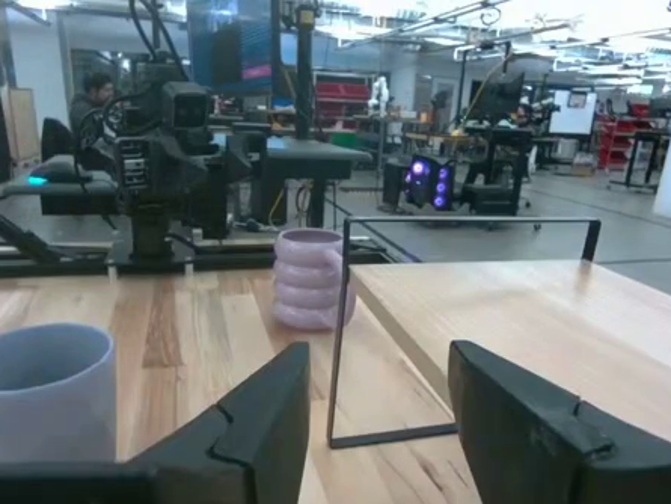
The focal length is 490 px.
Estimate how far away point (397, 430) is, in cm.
40.5
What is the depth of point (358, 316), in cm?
62.4
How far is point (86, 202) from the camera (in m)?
1.018
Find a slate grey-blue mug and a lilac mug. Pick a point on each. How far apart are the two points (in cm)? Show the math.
Slate grey-blue mug: pixel (49, 397), depth ≈ 26.7 cm
Lilac mug: pixel (306, 246), depth ≈ 53.5 cm
Gap across the image ≈ 16.0 cm
Depth gap = 53.5 − 26.7 = 26.8 cm
Distance = √(gap across the image² + depth gap²) = √(16.0² + 26.8²) = 31.2 cm
